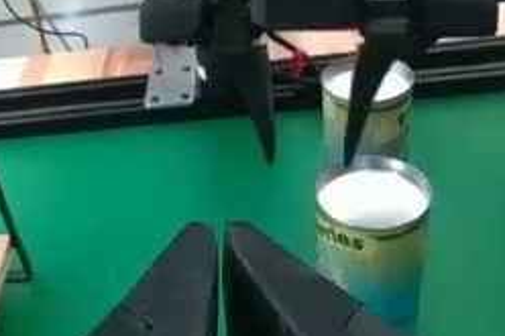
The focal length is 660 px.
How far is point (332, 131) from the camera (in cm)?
50.1
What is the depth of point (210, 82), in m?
0.65
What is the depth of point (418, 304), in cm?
42.0
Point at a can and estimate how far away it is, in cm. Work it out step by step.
Location: (371, 196)
Endpoints: (318, 235), (425, 247)
Size in pixels = √((425 - 318)² + (247 - 235)²) = 108 px
Real size ≈ 6.1 cm
Depth = focal length × real size / size in pixels = 660 × 6.1 / 108 = 37.3 cm
